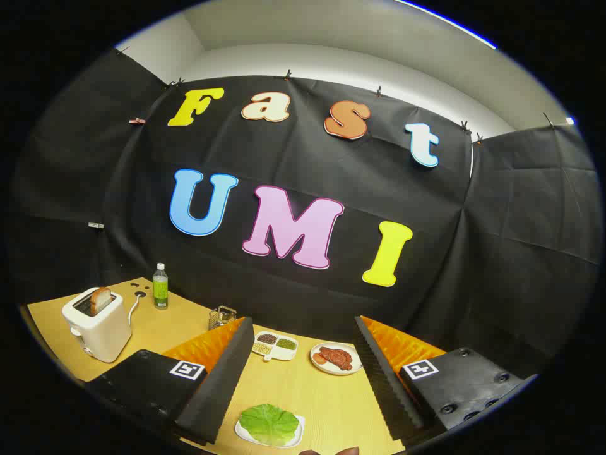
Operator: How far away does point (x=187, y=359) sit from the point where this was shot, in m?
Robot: 0.072
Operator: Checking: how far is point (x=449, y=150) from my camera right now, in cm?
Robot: 77.3
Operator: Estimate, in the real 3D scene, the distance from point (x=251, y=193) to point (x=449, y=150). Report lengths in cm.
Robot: 98.2
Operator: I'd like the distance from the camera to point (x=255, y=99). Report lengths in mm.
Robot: 831
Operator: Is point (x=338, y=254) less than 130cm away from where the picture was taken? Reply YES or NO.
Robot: YES
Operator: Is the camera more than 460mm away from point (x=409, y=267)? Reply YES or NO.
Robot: YES
